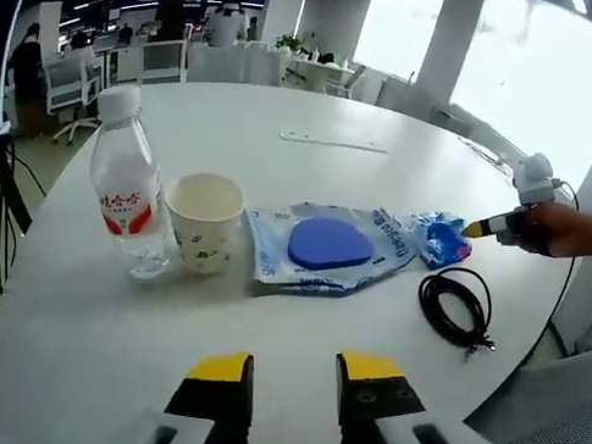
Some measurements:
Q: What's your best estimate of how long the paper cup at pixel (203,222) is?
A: Approx. 4 inches
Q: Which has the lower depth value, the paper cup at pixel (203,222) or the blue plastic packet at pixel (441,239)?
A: The paper cup
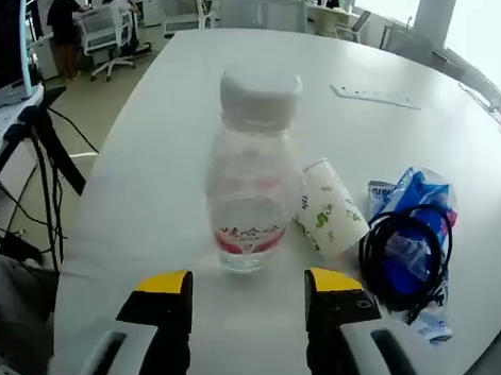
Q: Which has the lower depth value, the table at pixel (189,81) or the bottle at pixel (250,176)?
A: The bottle
